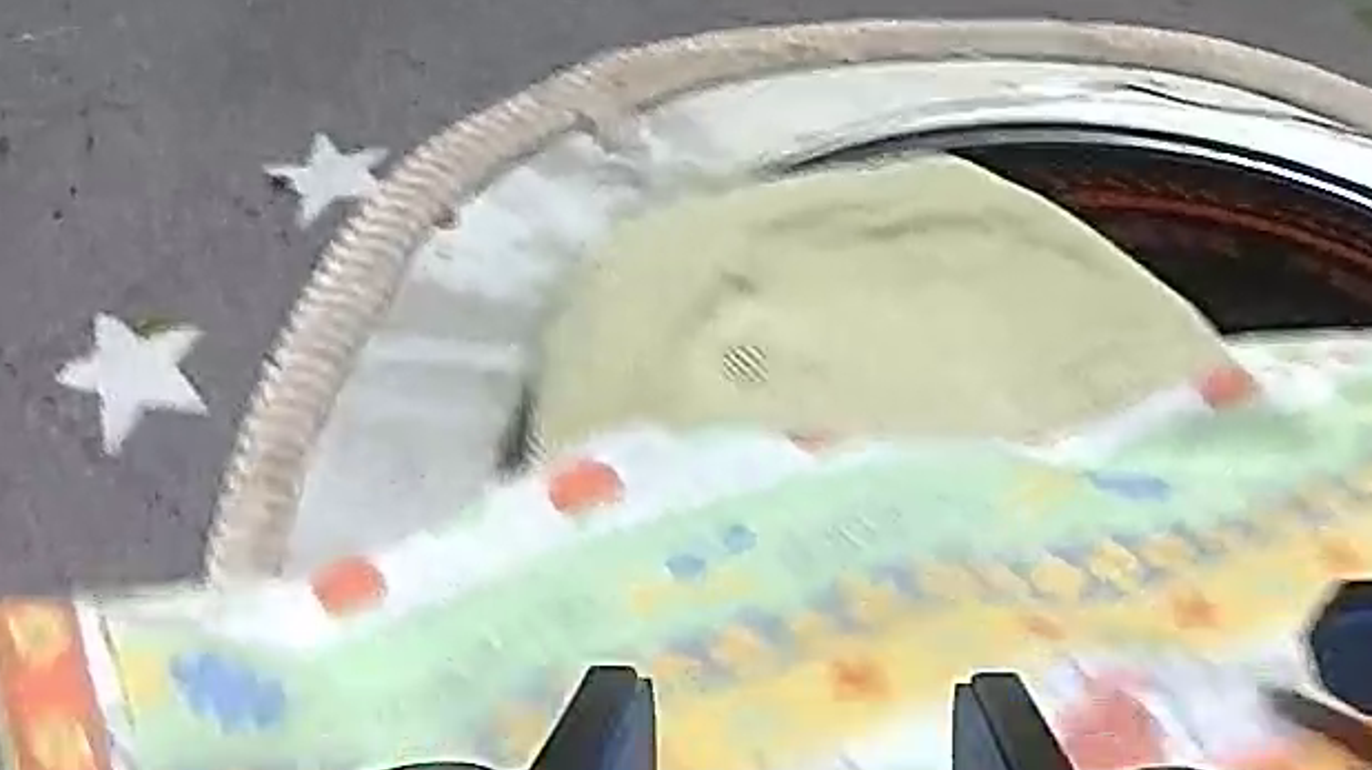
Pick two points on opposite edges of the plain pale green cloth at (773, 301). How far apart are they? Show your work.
Physical size ≈ 10.7 cm
Endpoints: (557, 307), (1170, 292)
Apparent size = √((1170 − 557)² + (307 − 292)²) = 613 px
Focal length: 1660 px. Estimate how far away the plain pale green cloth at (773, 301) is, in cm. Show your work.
Distance from the camera = focal length × physical size ÷ apparent size = 1660 × 10.7 ÷ 613 = 29.0 cm
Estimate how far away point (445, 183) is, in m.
0.301
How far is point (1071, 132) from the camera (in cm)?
34.6
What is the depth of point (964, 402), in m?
0.269
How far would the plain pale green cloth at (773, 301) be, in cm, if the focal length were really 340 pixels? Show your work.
Distance from the camera = focal length × physical size ÷ apparent size = 340 × 10.7 ÷ 613 = 5.9 cm
